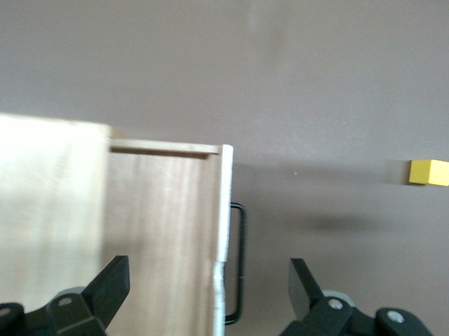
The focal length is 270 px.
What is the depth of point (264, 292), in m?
0.532
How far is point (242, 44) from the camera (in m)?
0.517
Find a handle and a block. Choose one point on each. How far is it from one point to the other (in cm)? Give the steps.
Handle: pixel (231, 318), depth ≈ 51.8 cm
Block: pixel (426, 171), depth ≈ 57.3 cm
Gap across the image ≈ 50.1 cm
Depth gap = 57.3 - 51.8 = 5.5 cm
Total distance = sqrt(gap across the image^2 + depth gap^2) = sqrt(50.1^2 + 5.5^2) = 50.4 cm
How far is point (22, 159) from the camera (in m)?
0.260
